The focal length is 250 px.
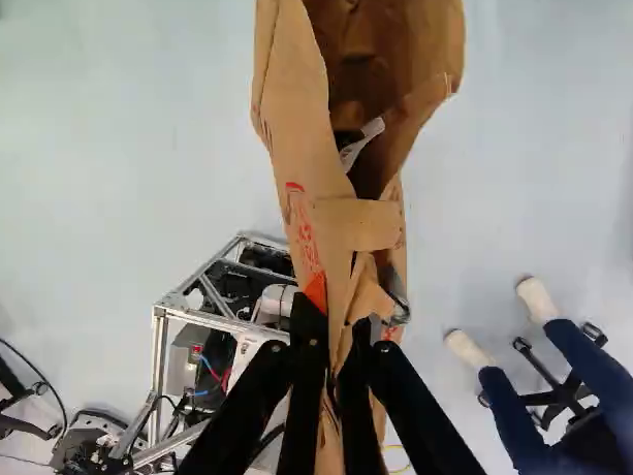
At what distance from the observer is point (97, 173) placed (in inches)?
39.64

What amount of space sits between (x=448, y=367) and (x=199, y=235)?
4.477 ft

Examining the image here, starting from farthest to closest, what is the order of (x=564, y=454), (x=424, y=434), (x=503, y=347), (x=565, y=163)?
(x=503, y=347) → (x=565, y=163) → (x=564, y=454) → (x=424, y=434)

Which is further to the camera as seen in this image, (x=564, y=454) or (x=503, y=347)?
(x=503, y=347)

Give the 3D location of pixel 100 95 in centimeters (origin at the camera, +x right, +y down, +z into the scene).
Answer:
(-77.5, -51.1, 91.6)

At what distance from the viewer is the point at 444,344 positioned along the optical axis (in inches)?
46.21

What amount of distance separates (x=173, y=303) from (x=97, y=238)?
0.87 meters

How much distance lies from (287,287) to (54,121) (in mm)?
1114

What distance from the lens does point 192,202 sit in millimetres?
1020

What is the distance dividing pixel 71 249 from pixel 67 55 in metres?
0.76

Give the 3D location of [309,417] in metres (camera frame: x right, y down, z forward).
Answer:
(-0.003, 0.071, 0.094)

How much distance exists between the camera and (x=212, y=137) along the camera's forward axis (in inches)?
36.91

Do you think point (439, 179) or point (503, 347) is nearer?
point (439, 179)

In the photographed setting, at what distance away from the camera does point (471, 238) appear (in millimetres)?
999

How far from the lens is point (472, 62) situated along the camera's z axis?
2.645 ft

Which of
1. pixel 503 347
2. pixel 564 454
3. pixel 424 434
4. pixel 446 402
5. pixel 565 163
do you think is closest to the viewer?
pixel 424 434

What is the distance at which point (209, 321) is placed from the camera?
1.679 feet

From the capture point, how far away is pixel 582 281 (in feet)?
3.39

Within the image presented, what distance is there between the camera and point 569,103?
32.30 inches

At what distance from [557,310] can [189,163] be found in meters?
1.65

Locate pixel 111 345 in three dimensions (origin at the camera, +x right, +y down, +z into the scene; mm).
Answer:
(-1052, 556, 1286)

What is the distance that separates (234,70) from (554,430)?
2451 millimetres

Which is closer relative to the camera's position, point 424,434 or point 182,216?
point 424,434
